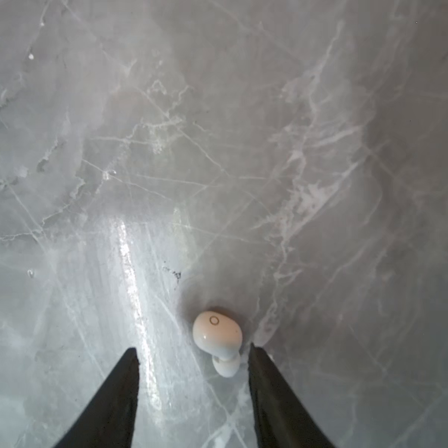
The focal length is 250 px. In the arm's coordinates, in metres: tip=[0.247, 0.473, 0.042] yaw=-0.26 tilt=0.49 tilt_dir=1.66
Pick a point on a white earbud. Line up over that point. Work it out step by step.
White earbud: at (216, 330)
Going straight down, the gripper lands at: (200, 348)
Error right in the picture ≈ 0.006 m
Error up in the picture ≈ 0.007 m
Picture right, in the arm's axes = (cos(yaw), sin(yaw)) = (cos(-0.26), sin(-0.26)) = (0.966, -0.257)
Picture up, in the arm's axes = (-sin(yaw), cos(yaw)) = (0.257, 0.966)
Move = error right * picture right + error up * picture up = 0.006 * (0.966, -0.257) + 0.007 * (0.257, 0.966) = (0.008, 0.005) m
New position = tip + move = (0.247, 0.473) + (0.008, 0.005) = (0.255, 0.478) m
Length of the move = sqrt(0.008^2 + 0.005^2) = 0.009 m
Lined up to begin with (within 0.02 m)? 0.009 < 0.02, so yes
